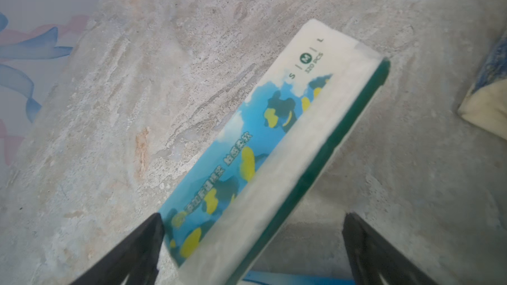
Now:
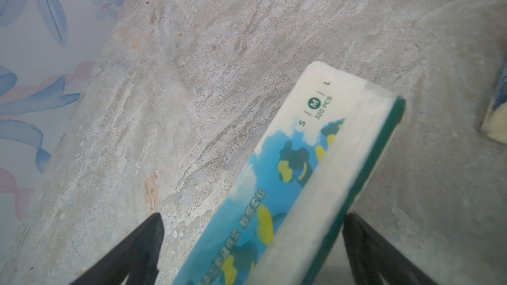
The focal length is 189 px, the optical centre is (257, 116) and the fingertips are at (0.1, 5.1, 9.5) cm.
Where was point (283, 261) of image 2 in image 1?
[262, 195]
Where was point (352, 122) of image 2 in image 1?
[339, 78]
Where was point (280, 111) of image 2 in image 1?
[272, 65]
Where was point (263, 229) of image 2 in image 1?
[245, 167]
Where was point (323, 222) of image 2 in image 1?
[301, 164]
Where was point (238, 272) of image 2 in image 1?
[219, 202]
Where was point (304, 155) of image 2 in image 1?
[290, 105]
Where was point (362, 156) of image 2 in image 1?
[345, 109]
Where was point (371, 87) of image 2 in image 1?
[361, 47]
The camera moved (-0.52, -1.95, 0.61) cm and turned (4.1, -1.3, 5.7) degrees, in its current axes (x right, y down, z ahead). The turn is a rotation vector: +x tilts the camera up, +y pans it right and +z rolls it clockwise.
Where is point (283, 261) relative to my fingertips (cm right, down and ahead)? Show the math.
Same point in image 1: (262, 195)
Lens distortion: small
Corrected for the turn = (262, 195) rotated by (-4.1, 1.3, -5.7) degrees = (275, 210)
Disparity in y = 210 − 261 = -51 px
Pixels from centre = 210 − 116 = 94 px
Depth = (focal length × move down − pixels from centre × move ahead) / disparity = (189 × (-1.95) − 94 × 0.61) / (-51) = (-368.55 − 57.34) / (-51) = -425.89 / (-51) = 8.4 cm
Right of the camera ≈ 1.2 cm
Down from the camera ≈ 6.0 cm
Offset = (right, down, depth) − fingertips = (1.2, 6.0, 8.4) − (0.1, 5.1, 9.5) = (1.1, 0.9, -1.1) cm
Would the fingertips close on that exact spot? yes
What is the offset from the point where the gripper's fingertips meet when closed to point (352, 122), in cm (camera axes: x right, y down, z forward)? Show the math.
Same point in image 1: (339, 78)
Lens distortion: small
Corrected for the turn = (339, 78) rotated by (-4.1, 1.3, -5.7) degrees = (339, 83)
Disparity in y = 83 − 122 = -39 px
Pixels from centre = 83 − 116 = -33 px
Depth = (focal length × move down − pixels from centre × move ahead) / disparity = (189 × (-1.95) − (-33) × 0.61) / (-39) = (-368.55 − (-20.13)) / (-39) = -348.42 / (-39) = 8.9 cm
Right of the camera = (x − centre x) × depth / focal length = (352 − 257) × 8.9 / 189 = 4.5 cm
Down from the camera = (y − centre y) × depth / focal length = (122 − 116) × 8.9 / 189 = 0.3 cm
Offset = (right, down, depth) − fingertips = (4.5, 0.3, 8.9) − (0.1, 5.1, 9.5) = (4.4, -4.8, -0.6) cm
Would the fingertips close on that exact spot? no
